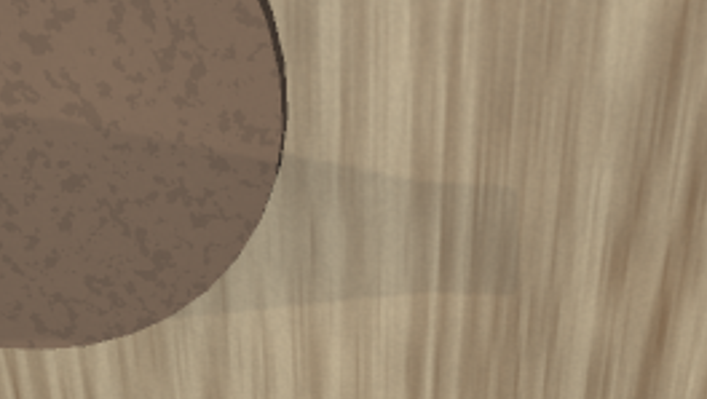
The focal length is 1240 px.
(1) What's the depth of point [360, 207] in this frame? [metres] Leave out the unit.
Solution: 0.178
(2) Give an estimate of the distance between point [566, 62] and point [360, 207]. [metres] Leave out the unit.
Solution: 0.036
(3) What depth does the camera see point [566, 62] at? [metres] Leave out the unit.
Solution: 0.164
(4) How far does the camera sit from point [228, 311]? [metres] Leave out the unit.
Solution: 0.189
(5) Report the point-to-point distance between point [228, 311] and point [499, 116]. [metres] Leave out the unit.
Solution: 0.052
(6) Along the viewing direction, how far away is point [499, 116]? [metres] Leave out the unit.
Solution: 0.168
